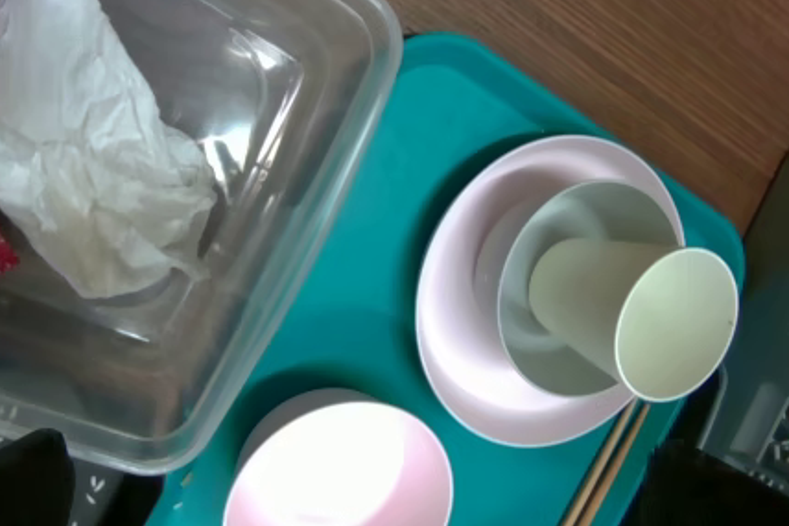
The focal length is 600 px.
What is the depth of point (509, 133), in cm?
34.6
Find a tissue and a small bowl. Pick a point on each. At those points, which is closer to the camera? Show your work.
Tissue: pixel (50, 139), depth ≈ 23.9 cm
Small bowl: pixel (341, 497), depth ≈ 33.8 cm
Compare the depths: 23.9 < 33.8
Closer: tissue
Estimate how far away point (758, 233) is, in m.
0.42
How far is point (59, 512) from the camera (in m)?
0.09
